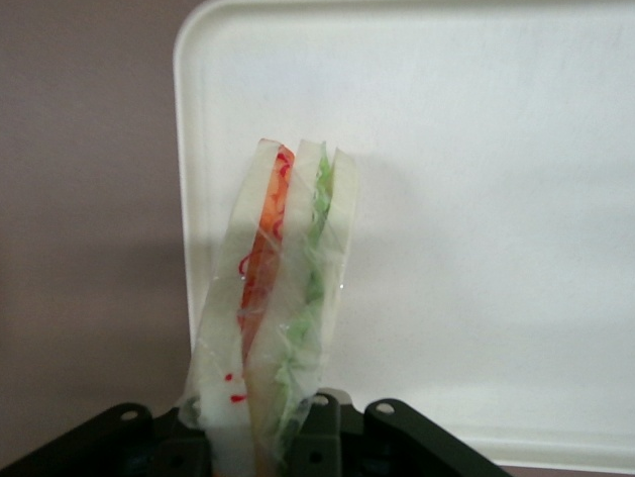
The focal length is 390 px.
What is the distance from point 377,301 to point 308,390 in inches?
4.66

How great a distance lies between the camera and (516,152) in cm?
21.6

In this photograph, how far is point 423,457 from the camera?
9.2 centimetres

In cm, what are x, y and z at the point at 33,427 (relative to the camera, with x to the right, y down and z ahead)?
(-20.5, 13.7, 28.1)

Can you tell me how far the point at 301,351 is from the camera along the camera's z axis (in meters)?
0.130

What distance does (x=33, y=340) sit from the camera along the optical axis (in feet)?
0.877

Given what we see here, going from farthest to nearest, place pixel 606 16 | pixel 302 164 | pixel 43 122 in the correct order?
pixel 43 122
pixel 606 16
pixel 302 164

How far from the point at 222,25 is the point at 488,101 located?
0.499ft

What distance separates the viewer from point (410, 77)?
0.214m

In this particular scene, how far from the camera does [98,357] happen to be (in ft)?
0.870

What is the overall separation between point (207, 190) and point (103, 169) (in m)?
0.068

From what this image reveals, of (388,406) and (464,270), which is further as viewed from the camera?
(464,270)

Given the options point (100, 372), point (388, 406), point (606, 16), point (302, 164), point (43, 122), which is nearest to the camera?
point (388, 406)

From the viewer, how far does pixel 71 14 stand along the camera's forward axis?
0.226 meters

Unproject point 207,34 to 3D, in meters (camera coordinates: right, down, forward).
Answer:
(-0.061, -0.114, 0.219)

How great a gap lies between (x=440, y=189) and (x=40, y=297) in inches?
10.52

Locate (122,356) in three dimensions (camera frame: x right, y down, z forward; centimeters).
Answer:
(-13.2, 8.0, 26.3)

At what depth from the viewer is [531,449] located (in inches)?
9.66

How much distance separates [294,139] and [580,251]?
176mm

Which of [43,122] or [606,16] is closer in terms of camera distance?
[606,16]

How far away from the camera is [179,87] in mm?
220

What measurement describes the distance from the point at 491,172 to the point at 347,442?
0.171 m

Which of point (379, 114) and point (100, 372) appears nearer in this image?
point (379, 114)
